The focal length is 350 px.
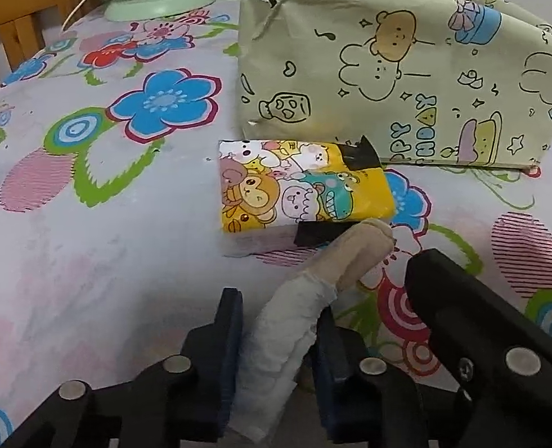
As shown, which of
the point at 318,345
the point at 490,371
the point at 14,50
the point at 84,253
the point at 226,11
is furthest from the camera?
the point at 14,50

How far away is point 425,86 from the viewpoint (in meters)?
0.143

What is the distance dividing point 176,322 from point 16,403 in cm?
8.0

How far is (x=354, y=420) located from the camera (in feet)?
0.214

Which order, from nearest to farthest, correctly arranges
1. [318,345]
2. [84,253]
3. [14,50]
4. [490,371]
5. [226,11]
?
[490,371] → [318,345] → [84,253] → [226,11] → [14,50]

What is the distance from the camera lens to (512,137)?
0.169 meters

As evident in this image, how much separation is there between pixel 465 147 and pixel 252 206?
0.129m

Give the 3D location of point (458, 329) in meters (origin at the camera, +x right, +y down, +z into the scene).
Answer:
(0.038, 0.022, 0.063)

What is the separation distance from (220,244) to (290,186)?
41 mm

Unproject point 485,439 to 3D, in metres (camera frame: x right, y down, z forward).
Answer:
(0.033, 0.035, 0.040)

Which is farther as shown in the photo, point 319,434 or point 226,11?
point 226,11

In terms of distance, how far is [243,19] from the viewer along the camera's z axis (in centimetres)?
12.5

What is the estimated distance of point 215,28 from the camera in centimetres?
33.8

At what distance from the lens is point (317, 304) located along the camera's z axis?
10.1 cm

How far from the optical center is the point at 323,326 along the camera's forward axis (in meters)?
0.097

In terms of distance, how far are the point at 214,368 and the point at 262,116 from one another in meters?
0.115

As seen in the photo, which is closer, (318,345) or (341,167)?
(318,345)

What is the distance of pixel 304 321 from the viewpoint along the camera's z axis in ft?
0.318

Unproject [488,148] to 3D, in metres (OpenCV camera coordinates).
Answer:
(0.127, -0.044, 0.174)

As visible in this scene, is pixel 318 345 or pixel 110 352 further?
pixel 110 352

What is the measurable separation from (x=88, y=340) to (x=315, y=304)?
0.295 ft

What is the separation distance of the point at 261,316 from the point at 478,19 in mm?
151

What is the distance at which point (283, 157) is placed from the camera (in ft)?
0.502
